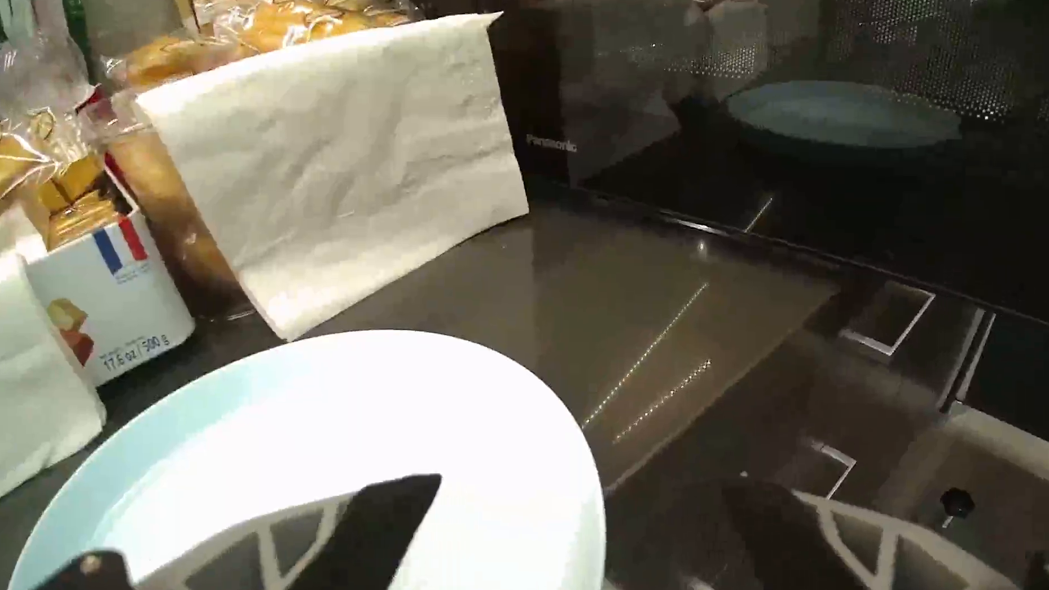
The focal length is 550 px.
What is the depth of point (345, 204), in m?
0.263
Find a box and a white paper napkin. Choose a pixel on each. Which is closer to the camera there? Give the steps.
Box: at (109, 293), depth: about 20.6 cm
White paper napkin: at (334, 161), depth: about 24.8 cm
Comparison: 20.6 < 24.8
Closer: box
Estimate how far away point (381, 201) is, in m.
0.275
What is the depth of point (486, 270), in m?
0.296
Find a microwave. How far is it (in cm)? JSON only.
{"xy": [971, 40], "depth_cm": 17.6}
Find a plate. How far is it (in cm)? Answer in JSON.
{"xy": [380, 402], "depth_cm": 19.5}
